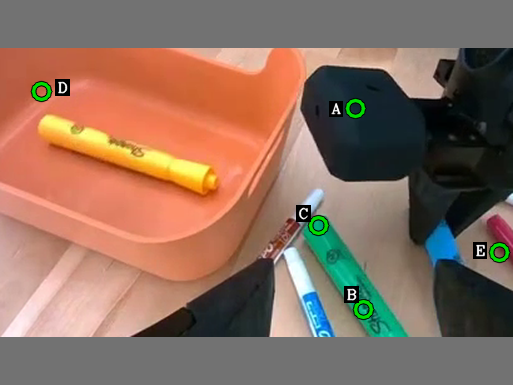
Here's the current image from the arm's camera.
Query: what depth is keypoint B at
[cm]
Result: 21.1
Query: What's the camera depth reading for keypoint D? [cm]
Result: 31.2
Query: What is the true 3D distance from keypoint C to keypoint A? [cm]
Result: 9.7
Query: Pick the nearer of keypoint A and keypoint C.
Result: keypoint A
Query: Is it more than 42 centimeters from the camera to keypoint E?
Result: No.
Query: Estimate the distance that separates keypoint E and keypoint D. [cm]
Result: 33.6
